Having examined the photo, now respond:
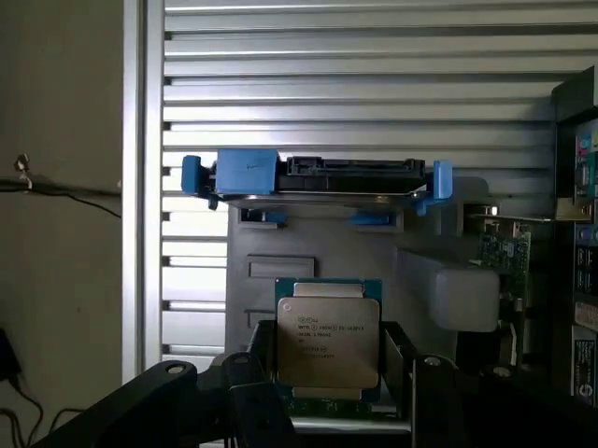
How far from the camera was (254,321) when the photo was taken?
0.999 ft

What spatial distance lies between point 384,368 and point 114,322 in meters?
1.271

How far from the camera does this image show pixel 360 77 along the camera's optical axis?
0.313 metres

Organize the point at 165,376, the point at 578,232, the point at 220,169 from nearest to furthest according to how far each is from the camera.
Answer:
1. the point at 165,376
2. the point at 220,169
3. the point at 578,232

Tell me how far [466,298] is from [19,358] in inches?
60.72

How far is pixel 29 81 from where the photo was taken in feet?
3.977

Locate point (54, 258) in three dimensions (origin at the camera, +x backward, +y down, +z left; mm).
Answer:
(-1221, 100, 818)

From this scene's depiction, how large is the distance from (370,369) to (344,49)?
272mm

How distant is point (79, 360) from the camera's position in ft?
3.997

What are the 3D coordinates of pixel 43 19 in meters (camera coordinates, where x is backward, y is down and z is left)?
(-1.206, -0.694, 0.845)

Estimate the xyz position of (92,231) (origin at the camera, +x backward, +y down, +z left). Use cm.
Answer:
(-120.4, 1.2, 67.8)

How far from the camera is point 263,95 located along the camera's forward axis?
1.044 ft

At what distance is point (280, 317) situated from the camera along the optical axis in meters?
0.138

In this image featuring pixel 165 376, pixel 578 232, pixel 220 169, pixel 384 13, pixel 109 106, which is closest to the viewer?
pixel 165 376

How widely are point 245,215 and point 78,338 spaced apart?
1226 mm

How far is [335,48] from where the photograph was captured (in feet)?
1.028

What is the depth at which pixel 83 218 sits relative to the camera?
3.961ft

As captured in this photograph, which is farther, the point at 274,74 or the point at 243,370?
the point at 274,74

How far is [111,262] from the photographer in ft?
3.933

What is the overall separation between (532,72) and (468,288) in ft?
0.781

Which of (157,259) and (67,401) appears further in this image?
(67,401)

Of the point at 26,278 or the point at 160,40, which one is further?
the point at 26,278

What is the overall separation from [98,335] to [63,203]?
45.7 cm
